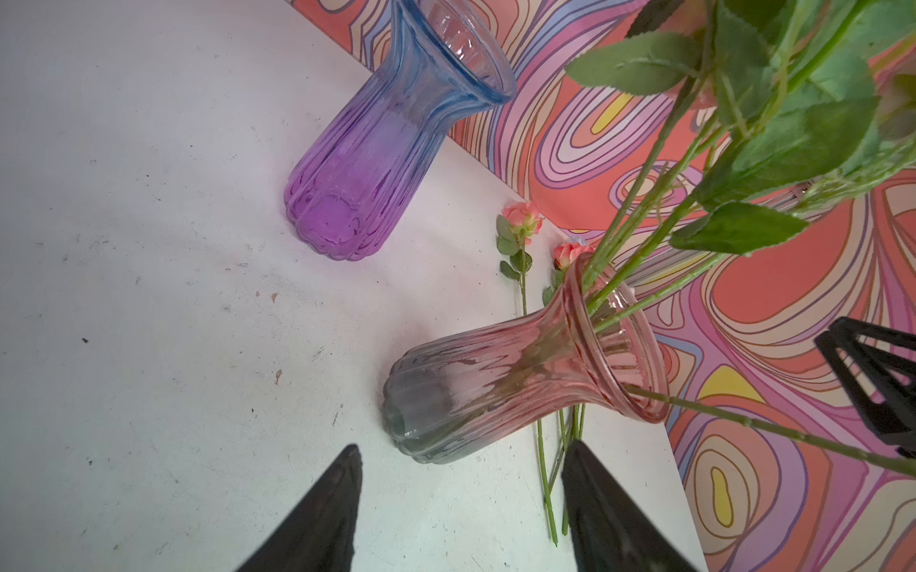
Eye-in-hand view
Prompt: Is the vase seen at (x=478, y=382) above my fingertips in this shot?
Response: Yes.

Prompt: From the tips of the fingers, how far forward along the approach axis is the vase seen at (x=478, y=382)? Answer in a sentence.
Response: The vase seen at (x=478, y=382) lies ahead of the gripper tips, along the gripper axis, by 4.6 inches.

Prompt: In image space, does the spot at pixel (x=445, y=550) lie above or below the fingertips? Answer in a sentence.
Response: In the frame, the spot at pixel (x=445, y=550) is below the fingertips.

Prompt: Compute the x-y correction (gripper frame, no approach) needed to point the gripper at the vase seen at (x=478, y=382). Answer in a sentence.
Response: The alignment correction needed for the vase seen at (x=478, y=382) in the end effector's frame is 0.6 inches to the right and 3.1 inches down.

